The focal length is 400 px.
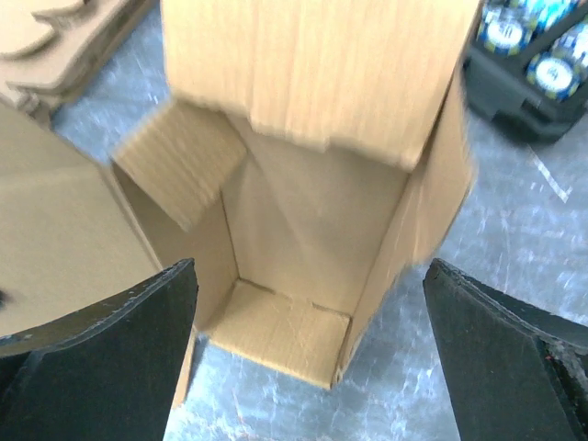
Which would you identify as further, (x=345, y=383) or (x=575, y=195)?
(x=575, y=195)

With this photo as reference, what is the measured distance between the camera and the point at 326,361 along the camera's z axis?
0.870 feet

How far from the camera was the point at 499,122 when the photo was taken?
12.48 inches

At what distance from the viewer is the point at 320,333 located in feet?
0.904

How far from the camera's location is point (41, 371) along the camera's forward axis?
6.6 cm

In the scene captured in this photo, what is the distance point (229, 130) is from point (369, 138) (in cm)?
6.2

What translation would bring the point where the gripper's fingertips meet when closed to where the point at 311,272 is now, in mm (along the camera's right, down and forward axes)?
(5, 15, 98)

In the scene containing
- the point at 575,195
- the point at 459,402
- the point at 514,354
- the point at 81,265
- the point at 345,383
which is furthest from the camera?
the point at 575,195

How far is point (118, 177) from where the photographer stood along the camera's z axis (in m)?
0.131

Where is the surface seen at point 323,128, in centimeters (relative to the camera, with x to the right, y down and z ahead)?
(1.0, -2.9, 12.6)

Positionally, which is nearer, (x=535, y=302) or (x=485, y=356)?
(x=485, y=356)

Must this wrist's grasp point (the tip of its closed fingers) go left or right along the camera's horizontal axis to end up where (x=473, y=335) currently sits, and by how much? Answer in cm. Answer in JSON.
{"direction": "right", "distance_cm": 4.1}

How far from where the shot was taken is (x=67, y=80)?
357mm

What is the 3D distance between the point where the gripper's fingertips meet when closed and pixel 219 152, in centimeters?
5.7

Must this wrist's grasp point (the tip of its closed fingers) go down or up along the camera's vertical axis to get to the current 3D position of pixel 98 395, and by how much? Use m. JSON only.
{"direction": "down", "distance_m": 0.019}

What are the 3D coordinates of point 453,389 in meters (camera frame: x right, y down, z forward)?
(0.048, 0.051, 0.116)

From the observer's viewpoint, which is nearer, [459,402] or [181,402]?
[459,402]

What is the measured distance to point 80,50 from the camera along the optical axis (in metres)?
0.360

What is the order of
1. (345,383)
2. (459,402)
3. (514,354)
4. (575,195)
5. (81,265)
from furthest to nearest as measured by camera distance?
(575,195), (345,383), (81,265), (459,402), (514,354)

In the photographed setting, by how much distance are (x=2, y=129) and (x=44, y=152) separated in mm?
11

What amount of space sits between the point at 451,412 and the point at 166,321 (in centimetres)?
22.0

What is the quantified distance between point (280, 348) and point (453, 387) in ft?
0.561

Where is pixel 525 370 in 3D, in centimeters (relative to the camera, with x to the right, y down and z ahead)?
(4.6, 3.0, 7.6)

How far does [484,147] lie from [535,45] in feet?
0.279

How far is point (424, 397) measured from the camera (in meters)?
0.261

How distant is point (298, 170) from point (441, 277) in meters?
0.078

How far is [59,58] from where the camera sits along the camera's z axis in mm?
364
